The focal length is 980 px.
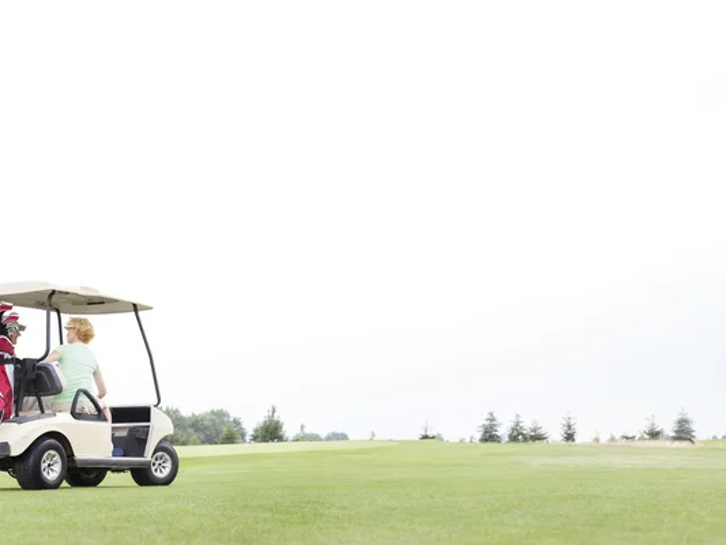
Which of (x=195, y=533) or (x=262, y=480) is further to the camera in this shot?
(x=262, y=480)

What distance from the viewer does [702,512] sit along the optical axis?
839 cm

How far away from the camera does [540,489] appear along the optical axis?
11.2 metres

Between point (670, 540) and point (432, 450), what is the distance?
2161 cm

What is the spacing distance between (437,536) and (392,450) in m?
21.7

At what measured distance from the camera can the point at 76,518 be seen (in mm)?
7987

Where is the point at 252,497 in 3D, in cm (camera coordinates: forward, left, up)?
(1024, 115, -235)

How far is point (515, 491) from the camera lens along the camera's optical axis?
437 inches

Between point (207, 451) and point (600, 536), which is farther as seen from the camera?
point (207, 451)

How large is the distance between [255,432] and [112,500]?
4966cm

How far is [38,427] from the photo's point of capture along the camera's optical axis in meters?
11.9

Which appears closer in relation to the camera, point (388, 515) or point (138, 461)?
point (388, 515)

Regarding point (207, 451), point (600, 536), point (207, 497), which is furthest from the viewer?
point (207, 451)

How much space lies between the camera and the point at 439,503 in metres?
9.43

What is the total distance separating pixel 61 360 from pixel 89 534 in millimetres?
6114

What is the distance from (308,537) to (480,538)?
1.18 meters

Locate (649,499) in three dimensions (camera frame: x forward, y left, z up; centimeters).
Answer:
(974, -283, -225)

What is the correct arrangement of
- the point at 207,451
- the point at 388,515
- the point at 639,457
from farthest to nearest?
the point at 207,451
the point at 639,457
the point at 388,515

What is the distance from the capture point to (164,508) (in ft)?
29.0

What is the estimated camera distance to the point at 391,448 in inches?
1145

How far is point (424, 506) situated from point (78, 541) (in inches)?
142

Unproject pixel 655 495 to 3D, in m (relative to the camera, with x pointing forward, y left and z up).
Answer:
(10.28, -3.06, -2.33)

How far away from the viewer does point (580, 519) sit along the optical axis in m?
7.86
